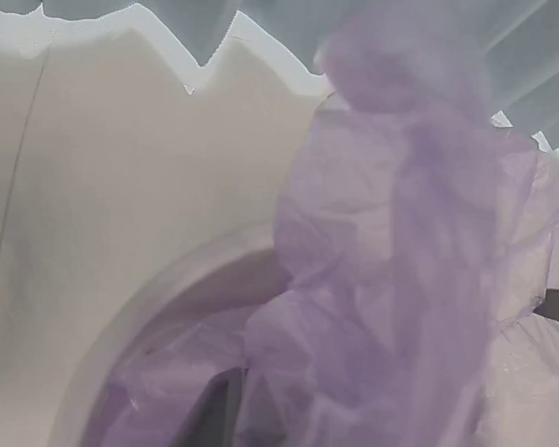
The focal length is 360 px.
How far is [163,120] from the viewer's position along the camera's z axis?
0.40 m

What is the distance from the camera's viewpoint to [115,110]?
375 mm

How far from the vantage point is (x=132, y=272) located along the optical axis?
1.120 ft

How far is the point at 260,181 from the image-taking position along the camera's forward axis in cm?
43.9

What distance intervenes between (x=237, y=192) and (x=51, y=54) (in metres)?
0.28

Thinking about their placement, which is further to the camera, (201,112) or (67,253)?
(201,112)

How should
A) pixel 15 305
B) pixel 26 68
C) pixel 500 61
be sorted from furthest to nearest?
pixel 500 61 > pixel 26 68 > pixel 15 305

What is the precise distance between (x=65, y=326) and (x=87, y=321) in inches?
0.84

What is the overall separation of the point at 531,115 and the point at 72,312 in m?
0.88

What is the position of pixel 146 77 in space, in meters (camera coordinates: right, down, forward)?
(-0.163, -0.178, 0.403)

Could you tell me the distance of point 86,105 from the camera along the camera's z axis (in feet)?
1.18

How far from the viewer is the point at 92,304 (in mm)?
315

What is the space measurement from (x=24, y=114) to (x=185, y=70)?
0.21 meters

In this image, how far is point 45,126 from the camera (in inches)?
13.11

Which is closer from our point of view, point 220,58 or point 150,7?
point 150,7

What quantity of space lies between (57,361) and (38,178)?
0.593 ft

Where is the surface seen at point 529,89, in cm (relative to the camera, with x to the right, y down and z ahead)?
(45.0, -22.5, 55.3)

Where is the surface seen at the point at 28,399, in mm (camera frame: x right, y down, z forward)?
(-218, 164, 264)

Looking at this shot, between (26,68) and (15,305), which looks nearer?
(15,305)

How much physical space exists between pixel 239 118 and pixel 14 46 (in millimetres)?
298

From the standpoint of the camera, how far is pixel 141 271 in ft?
1.13

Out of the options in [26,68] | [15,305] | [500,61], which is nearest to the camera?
[15,305]

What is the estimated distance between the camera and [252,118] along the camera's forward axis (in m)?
0.46
